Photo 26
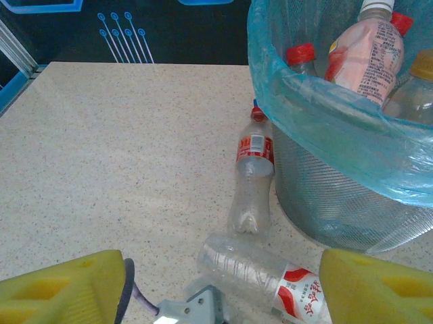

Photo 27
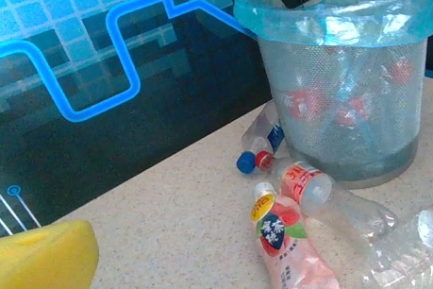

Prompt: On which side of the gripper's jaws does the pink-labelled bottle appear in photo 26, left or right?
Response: right

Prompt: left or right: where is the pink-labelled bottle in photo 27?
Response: right

